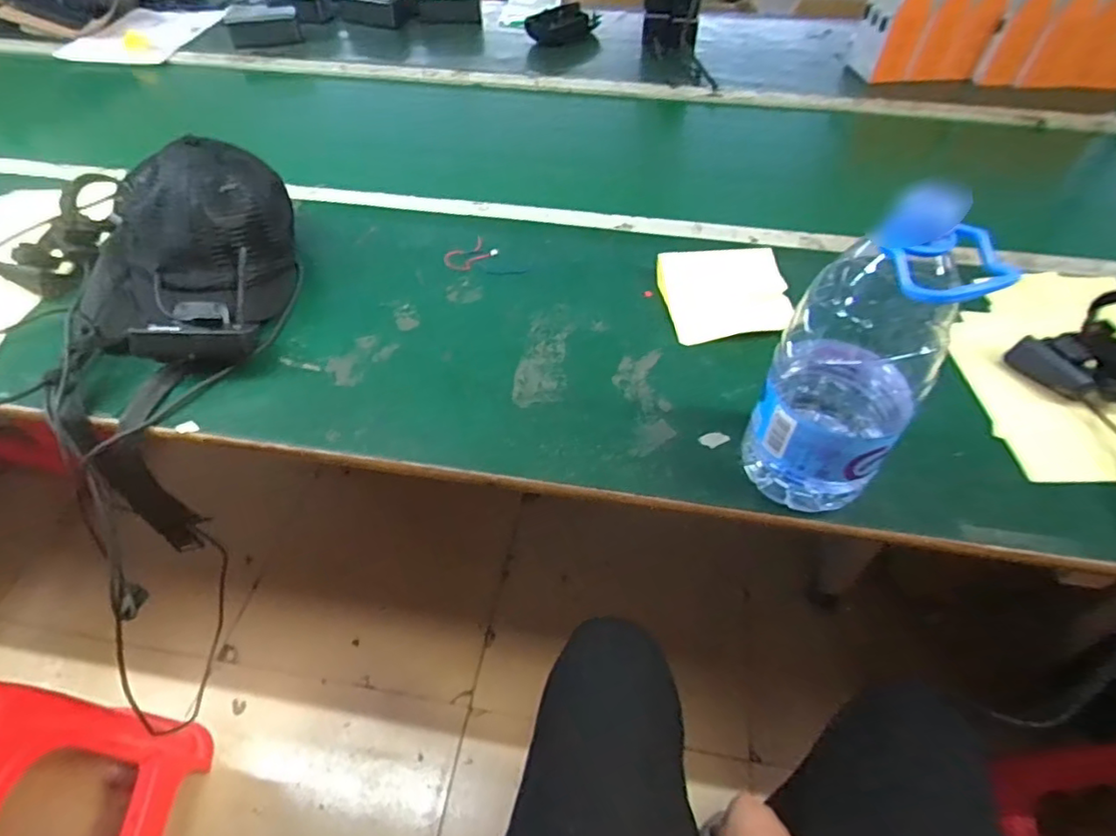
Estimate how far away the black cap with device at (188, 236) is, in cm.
61.7
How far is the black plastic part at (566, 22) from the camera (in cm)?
120.7
